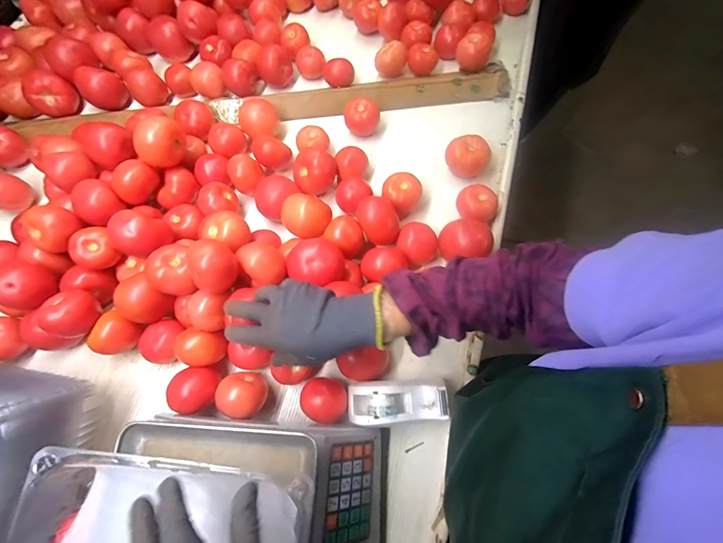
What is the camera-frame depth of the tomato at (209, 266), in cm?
41.6
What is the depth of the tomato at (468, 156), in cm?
58.7
